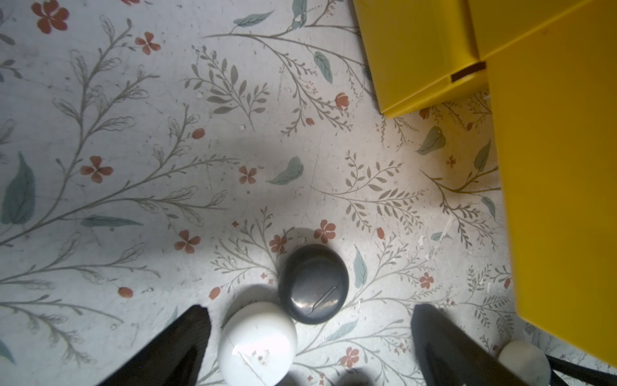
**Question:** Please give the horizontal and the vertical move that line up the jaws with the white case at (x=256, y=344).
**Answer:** left: 3.1 centimeters / down: 4.5 centimeters

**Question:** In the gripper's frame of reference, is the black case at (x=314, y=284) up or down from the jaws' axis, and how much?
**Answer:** down: 2.3 centimeters

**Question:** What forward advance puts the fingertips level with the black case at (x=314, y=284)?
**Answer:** about 3.7 centimeters

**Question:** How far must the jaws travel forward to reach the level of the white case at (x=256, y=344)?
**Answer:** about 1.4 centimeters

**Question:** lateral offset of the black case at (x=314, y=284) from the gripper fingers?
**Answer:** right: 0.4 centimeters

